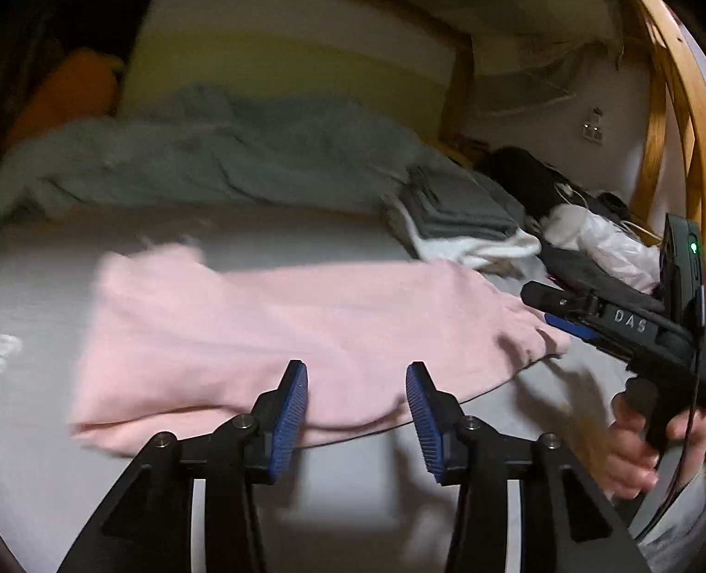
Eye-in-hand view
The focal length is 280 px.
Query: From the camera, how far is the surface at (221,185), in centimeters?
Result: 48.4 cm
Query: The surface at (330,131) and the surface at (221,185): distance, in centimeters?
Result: 41.8 cm
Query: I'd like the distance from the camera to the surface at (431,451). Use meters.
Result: 0.075 m
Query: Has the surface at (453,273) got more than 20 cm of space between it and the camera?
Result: Yes
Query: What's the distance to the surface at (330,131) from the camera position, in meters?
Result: 0.750 m
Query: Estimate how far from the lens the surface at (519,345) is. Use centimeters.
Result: 22.1 cm
